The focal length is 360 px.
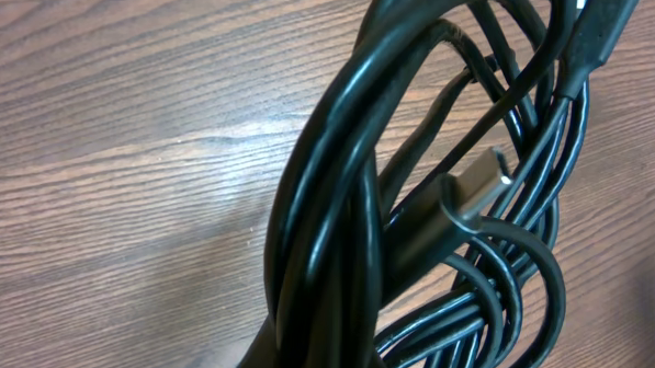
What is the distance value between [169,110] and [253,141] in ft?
0.224

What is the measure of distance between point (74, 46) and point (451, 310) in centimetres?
30.7

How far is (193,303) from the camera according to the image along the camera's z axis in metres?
0.261

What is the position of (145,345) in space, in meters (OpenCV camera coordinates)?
(-0.131, 0.116, 0.249)

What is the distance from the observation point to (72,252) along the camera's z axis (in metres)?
0.245

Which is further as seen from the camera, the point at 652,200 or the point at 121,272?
the point at 652,200

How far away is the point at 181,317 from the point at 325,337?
9.25 inches

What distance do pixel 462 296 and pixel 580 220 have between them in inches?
13.45

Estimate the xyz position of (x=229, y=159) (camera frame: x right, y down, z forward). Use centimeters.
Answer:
(-7.7, -1.9, 28.1)

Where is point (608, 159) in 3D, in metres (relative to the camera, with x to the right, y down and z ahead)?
(0.302, -0.026, 0.385)

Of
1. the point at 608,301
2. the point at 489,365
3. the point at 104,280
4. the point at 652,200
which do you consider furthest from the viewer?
the point at 652,200

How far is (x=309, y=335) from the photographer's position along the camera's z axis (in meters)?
0.063

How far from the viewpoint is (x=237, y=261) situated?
0.273 meters

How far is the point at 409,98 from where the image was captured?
0.329 m

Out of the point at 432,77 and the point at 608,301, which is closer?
the point at 432,77

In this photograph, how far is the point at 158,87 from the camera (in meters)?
0.273

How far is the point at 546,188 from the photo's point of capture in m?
0.116

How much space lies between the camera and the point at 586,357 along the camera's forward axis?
34.8 centimetres

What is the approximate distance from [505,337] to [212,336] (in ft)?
0.712

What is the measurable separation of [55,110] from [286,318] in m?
0.278

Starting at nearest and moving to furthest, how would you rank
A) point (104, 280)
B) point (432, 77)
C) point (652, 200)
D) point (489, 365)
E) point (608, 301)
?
point (489, 365) → point (104, 280) → point (432, 77) → point (608, 301) → point (652, 200)

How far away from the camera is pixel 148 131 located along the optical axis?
0.878 ft
